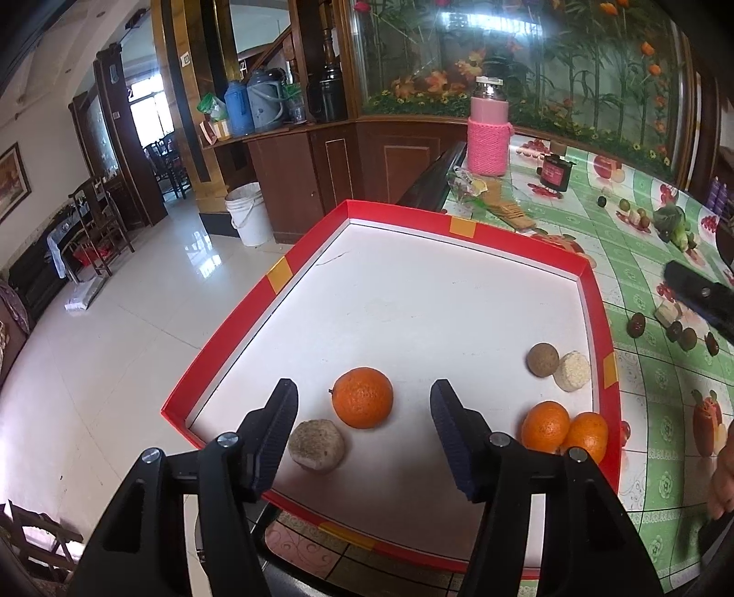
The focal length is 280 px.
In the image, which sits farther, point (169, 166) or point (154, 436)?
point (169, 166)

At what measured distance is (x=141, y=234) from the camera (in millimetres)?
2457

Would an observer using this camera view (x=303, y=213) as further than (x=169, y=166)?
No

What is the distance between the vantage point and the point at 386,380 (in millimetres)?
142

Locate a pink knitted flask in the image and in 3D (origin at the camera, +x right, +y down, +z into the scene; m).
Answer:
(489,138), at (0.209, -0.288, 0.376)

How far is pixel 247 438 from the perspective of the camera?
0.246ft

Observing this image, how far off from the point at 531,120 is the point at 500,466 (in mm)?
1441

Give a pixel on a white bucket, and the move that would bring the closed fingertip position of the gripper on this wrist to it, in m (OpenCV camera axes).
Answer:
[248,214], offset (-0.740, -0.651, 1.495)

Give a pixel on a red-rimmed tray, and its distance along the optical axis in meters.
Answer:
(597, 317), 0.172 meters

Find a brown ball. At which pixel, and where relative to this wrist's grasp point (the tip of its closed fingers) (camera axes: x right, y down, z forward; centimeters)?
(542, 361), offset (11.4, -0.3, 2.3)

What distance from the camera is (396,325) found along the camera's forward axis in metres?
0.199

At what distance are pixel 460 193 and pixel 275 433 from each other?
1.137 ft

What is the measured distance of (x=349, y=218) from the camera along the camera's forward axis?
0.955 ft

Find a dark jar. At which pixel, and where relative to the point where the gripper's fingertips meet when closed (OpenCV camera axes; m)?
[556,172], offset (0.339, -0.278, 0.239)

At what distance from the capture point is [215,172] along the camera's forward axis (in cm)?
159.0

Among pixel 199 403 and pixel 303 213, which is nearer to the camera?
pixel 199 403

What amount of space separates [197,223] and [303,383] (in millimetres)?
2785

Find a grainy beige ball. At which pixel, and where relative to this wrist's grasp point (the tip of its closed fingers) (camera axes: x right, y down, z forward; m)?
(317, 446), offset (-0.022, 0.030, -0.007)

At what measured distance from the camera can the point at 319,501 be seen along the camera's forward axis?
0.399 feet

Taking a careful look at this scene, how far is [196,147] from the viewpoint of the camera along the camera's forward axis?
147.3 cm

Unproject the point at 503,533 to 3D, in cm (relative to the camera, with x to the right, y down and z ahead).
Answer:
(2.9, 4.7, 4.0)

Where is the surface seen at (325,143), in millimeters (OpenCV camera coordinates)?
(-194, -825, 1214)

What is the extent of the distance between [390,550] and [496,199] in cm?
37.7
